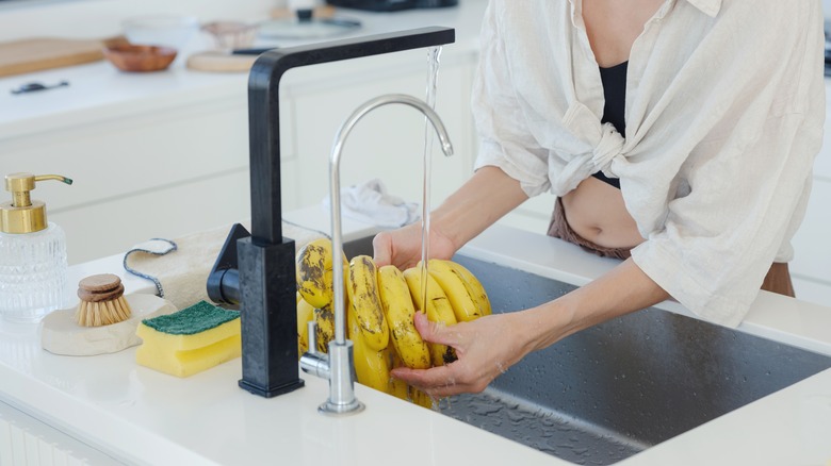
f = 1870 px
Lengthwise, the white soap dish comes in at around 14cm.
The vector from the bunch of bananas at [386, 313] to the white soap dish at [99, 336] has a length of 30cm.
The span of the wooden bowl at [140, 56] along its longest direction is 13cm.
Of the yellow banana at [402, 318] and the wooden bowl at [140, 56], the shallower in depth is the yellow banana.
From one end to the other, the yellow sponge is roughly 10cm.
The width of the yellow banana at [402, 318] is 3cm.
